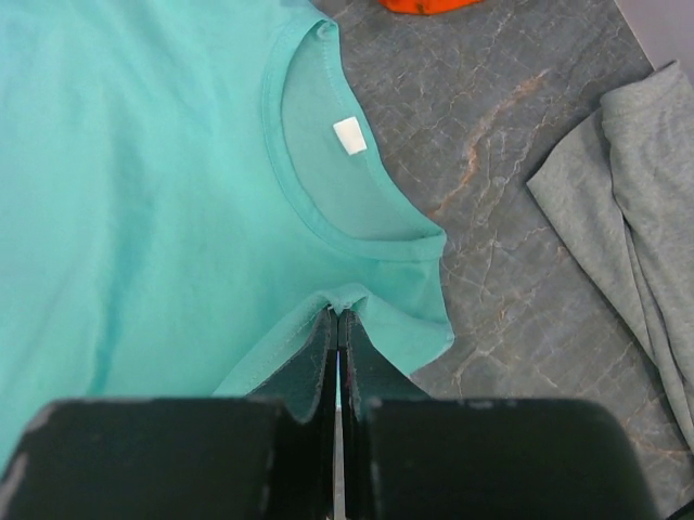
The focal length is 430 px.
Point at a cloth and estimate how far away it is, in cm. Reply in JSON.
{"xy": [613, 189], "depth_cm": 31.2}
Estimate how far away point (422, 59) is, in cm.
32.4
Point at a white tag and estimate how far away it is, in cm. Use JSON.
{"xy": [348, 130], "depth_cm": 30.7}
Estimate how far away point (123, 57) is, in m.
0.30
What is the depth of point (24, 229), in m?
0.28
